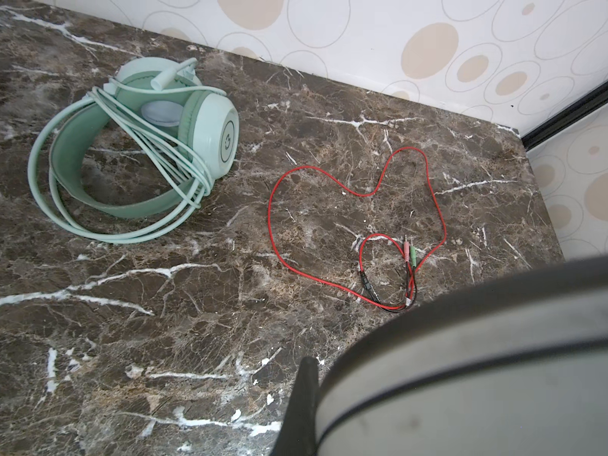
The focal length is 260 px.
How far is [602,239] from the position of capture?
1.721 ft

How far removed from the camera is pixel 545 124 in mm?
624

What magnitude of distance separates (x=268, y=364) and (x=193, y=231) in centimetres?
18.7

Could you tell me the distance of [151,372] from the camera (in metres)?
0.293

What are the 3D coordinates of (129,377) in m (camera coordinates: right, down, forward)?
(-0.184, 0.149, 0.287)

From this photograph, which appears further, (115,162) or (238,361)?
(115,162)

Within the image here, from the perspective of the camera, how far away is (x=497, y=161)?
0.578m

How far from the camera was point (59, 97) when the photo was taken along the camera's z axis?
366 mm

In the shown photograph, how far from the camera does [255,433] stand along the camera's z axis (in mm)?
297

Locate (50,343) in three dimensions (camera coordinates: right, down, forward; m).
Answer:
(-0.257, 0.110, 0.282)

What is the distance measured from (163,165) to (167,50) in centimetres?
24.6

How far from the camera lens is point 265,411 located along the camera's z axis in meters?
0.306

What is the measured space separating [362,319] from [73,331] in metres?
0.340

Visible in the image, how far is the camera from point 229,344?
0.319 metres

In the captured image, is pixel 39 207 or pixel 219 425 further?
pixel 39 207

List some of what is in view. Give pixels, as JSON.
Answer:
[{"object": "mint green headphones", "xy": [135, 150]}]

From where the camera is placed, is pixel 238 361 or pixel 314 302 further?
pixel 314 302

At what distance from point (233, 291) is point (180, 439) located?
0.150 meters
